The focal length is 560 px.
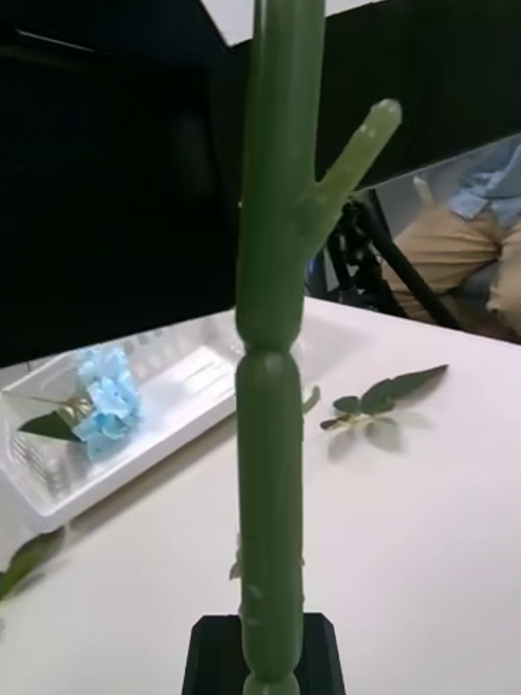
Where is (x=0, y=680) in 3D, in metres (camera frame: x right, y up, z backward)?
(-0.223, -0.286, -0.470)

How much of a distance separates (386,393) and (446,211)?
1105 millimetres

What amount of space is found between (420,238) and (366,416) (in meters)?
1.06

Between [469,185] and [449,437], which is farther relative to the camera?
[469,185]

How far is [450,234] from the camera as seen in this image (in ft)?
4.88

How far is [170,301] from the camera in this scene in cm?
9.9

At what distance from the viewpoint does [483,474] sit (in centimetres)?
44.7

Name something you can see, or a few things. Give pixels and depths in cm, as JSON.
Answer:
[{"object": "blue flower", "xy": [101, 408], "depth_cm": 70.3}]

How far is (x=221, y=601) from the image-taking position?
17.52 inches

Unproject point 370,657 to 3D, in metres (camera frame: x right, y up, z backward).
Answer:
(0.071, -0.198, -0.355)

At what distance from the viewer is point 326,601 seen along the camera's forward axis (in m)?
0.41

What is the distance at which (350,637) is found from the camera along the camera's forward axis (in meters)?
0.37

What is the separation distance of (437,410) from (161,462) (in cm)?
32.4

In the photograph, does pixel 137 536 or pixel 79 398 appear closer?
pixel 137 536

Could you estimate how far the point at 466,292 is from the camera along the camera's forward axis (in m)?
1.46

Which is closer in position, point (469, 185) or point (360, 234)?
point (360, 234)

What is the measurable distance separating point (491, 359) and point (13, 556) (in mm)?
552

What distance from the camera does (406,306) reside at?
4.358 feet
